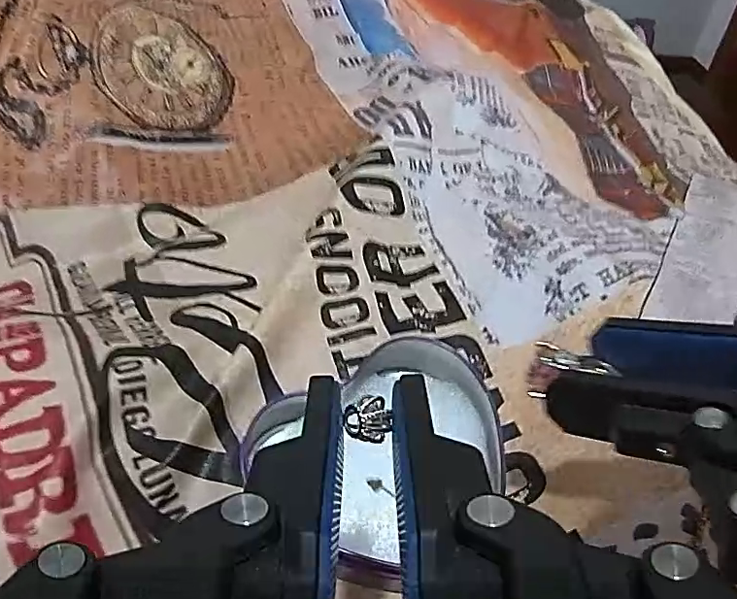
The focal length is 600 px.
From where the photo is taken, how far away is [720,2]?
5.637 ft

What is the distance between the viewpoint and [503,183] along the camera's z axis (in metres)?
0.376

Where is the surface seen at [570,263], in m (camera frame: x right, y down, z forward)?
(0.107, -0.018, 0.304)

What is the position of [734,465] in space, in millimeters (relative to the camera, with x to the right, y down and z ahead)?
(71, 34, 98)

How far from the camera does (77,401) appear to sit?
22.1cm

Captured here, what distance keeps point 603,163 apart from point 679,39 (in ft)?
6.238

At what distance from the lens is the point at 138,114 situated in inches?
16.22

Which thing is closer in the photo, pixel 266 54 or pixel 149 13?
pixel 149 13

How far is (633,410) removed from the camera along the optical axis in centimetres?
12.8

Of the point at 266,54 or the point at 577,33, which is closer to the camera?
the point at 266,54

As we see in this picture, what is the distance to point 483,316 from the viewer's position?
29.4cm

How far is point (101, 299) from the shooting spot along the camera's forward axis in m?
0.300

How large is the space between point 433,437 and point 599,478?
0.506 ft

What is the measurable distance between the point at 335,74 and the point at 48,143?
27.8 cm

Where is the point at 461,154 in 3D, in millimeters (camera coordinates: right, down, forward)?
(62, -96, 387)

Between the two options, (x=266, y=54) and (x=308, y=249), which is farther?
(x=266, y=54)

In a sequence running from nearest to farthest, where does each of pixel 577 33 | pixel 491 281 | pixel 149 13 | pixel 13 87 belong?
pixel 491 281
pixel 13 87
pixel 149 13
pixel 577 33

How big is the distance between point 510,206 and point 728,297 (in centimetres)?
14.4

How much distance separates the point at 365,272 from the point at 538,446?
0.120 m

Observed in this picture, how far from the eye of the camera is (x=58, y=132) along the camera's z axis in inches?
14.45

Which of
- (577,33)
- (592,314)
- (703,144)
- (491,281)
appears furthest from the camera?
(577,33)

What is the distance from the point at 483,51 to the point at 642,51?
214 mm

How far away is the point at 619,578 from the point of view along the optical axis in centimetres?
7.0
